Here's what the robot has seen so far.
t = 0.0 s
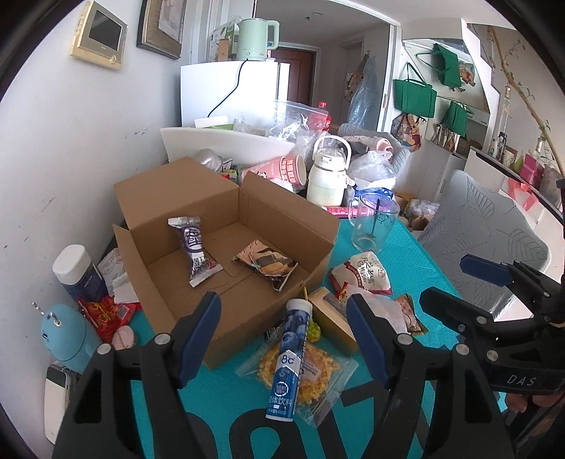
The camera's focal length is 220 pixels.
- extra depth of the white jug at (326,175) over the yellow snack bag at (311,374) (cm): 28.6
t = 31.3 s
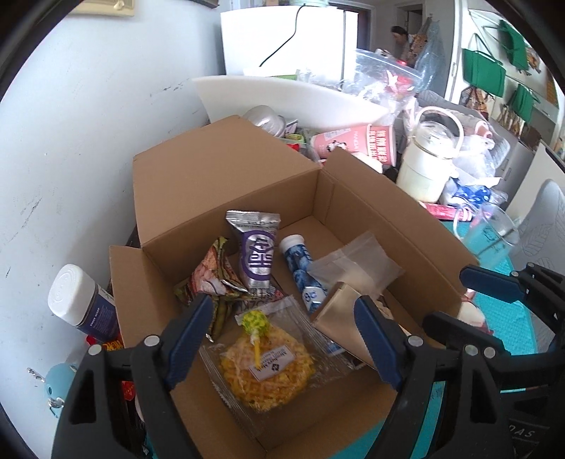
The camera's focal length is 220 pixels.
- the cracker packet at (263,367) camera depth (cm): 17.0
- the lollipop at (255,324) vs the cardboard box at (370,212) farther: cardboard box
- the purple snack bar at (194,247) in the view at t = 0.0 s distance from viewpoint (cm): 32.8
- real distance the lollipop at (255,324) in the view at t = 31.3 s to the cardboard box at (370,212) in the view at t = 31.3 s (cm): 16.7
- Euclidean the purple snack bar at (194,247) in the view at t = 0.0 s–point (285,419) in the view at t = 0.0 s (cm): 27.6
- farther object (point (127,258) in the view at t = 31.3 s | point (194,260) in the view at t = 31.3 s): point (194,260) in the view at t = 31.3 s
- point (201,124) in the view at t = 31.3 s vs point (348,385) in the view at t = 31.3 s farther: point (201,124) in the view at t = 31.3 s
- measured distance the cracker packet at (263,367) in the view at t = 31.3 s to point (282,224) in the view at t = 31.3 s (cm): 19.3
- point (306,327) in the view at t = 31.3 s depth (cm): 21.0
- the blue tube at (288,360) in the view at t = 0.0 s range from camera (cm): 20.2
